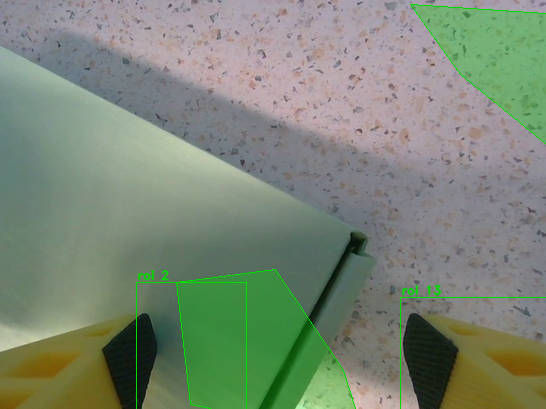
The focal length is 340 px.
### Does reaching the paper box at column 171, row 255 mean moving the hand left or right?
Left

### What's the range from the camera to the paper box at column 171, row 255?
~9.6 centimeters

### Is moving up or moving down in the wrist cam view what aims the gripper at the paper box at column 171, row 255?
Up

